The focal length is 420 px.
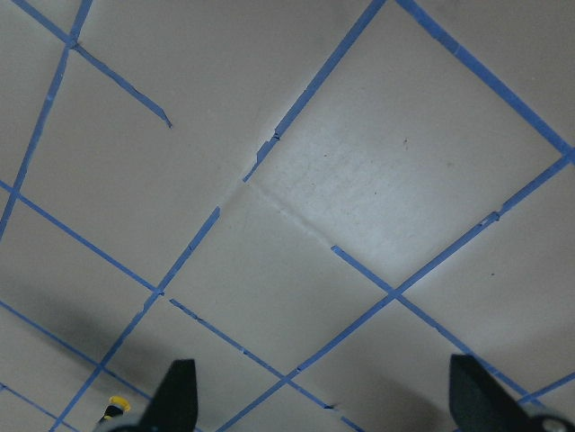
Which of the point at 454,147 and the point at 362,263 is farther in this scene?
the point at 362,263

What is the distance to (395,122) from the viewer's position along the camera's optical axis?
431 mm

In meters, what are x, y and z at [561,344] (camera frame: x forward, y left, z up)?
(0.517, -0.339, -0.159)

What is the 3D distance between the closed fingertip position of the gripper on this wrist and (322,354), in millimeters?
472

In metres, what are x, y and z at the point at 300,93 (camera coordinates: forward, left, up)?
(0.437, -0.012, 0.128)

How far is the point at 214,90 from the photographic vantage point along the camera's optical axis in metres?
0.455

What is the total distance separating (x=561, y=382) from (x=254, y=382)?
0.436 m

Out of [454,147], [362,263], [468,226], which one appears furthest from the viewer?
[362,263]

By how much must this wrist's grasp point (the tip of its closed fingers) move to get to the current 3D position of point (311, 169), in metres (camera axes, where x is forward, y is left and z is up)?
(0.315, -0.013, 0.110)

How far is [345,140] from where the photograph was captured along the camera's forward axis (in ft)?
1.480

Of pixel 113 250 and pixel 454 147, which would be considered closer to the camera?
pixel 454 147

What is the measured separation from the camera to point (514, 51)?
379 mm

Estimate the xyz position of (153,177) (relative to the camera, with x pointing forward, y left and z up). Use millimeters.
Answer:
(524, 171, 48)

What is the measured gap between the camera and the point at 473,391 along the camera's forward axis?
12.6 centimetres

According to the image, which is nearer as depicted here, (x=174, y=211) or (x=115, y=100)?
(x=115, y=100)

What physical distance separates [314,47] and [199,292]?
36.9 cm

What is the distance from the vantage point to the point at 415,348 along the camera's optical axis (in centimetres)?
56.9

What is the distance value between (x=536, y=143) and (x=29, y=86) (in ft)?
1.868

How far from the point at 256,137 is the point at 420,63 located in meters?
0.186

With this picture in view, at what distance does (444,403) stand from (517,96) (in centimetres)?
44.0

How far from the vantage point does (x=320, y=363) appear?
2.031ft

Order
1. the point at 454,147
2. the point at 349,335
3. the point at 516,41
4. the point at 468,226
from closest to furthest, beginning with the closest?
the point at 516,41, the point at 454,147, the point at 468,226, the point at 349,335

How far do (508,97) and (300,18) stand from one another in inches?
8.40

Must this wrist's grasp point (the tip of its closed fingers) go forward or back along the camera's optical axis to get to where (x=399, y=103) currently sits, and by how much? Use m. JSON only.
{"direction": "forward", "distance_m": 0.262}

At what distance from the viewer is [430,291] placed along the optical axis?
1.706 feet

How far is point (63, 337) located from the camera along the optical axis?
71.8 cm

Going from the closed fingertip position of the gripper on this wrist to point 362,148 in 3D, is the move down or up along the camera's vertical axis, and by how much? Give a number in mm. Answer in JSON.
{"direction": "up", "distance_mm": 131}
